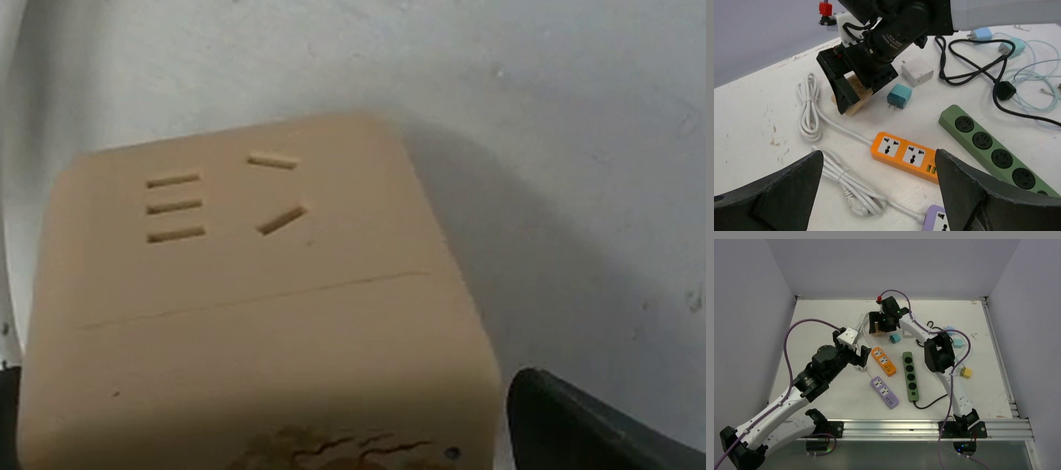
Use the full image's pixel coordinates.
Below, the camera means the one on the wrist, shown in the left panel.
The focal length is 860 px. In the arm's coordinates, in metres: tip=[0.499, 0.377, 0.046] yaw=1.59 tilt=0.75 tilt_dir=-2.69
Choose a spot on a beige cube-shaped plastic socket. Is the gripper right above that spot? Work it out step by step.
Beige cube-shaped plastic socket: pixel (247, 308)
Going straight down, the gripper lands at: (267, 390)
Gap right in the image ≈ 0.011 m (measured in the arm's xy plane; from this camera angle, the point appears left of the landing spot)
Gap up in the image ≈ 0.024 m
Image right, in the arm's axes = (cos(yaw), sin(yaw)) = (cos(1.59), sin(1.59)) = (-0.019, 1.000)
Image up, in the arm's axes = (-sin(yaw), cos(yaw)) = (-1.000, -0.019)
Move = gap right × image right + gap up × image up = 0.011 × (-0.019, 1.000) + 0.024 × (-1.000, -0.019) = (-0.024, 0.011) m
Target = tip + move = (0.499, 0.377) + (-0.024, 0.011) = (0.475, 0.388) m
Distance to move = √((-0.024)² + 0.011²) = 0.026 m
Lined up (within 0.02 m)? 0.026 ≥ 0.02, so no
